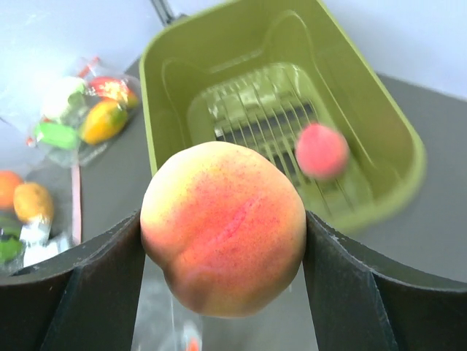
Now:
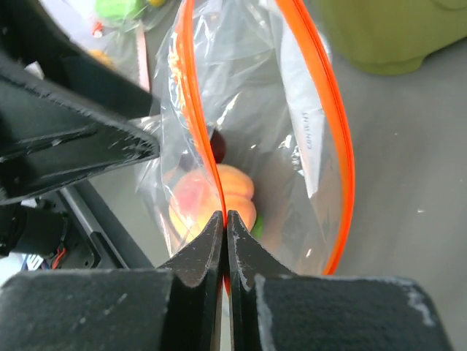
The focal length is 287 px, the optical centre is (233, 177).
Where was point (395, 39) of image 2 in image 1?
hidden
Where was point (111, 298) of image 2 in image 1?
on the gripper
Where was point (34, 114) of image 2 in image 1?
out of view
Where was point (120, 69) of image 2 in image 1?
[54, 195]
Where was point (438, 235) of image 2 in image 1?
out of view
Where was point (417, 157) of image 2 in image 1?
[253, 326]
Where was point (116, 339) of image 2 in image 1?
on the gripper
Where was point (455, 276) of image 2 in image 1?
out of view
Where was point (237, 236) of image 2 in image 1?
on the gripper
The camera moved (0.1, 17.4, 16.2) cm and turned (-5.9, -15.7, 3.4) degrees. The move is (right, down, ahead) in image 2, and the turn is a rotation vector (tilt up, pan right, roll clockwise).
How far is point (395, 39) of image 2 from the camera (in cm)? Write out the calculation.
In image 1: hidden, so can't triangulate
Estimated depth ~ 20.4 cm
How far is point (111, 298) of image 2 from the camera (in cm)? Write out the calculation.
In image 1: it moves with the camera, so can't triangulate
Estimated depth ~ 3.2 cm
